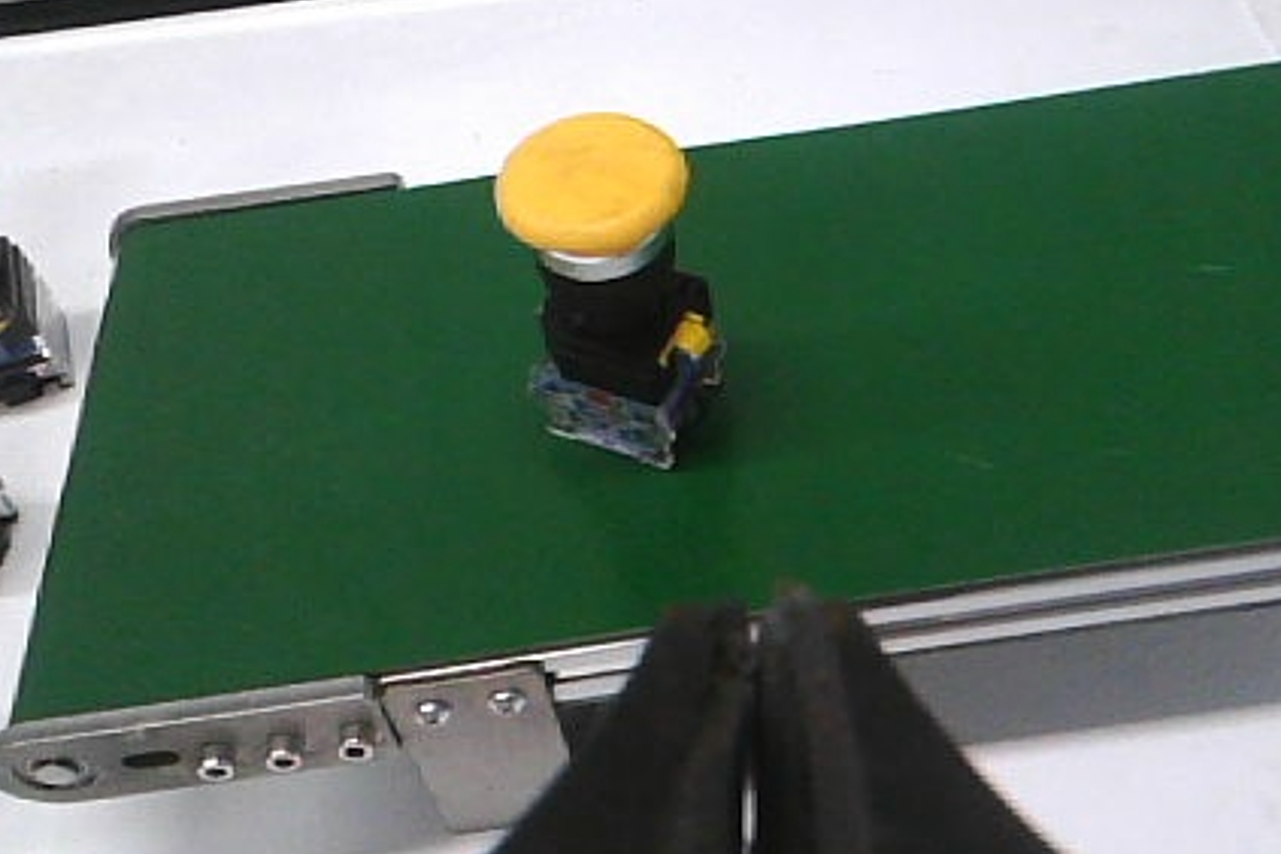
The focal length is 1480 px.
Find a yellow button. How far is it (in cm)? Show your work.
Pixel: (592, 183)
Edge pixels: (498, 183), (685, 183)
Span in pixels = 685 - 498 = 187 px
Physical span: about 3.7 cm
Distance = focal length * physical span / span in pixels = 1480 * 3.7 / 187 = 29.3 cm
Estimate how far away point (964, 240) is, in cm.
37.2
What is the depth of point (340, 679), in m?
0.304
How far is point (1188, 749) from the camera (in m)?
0.354
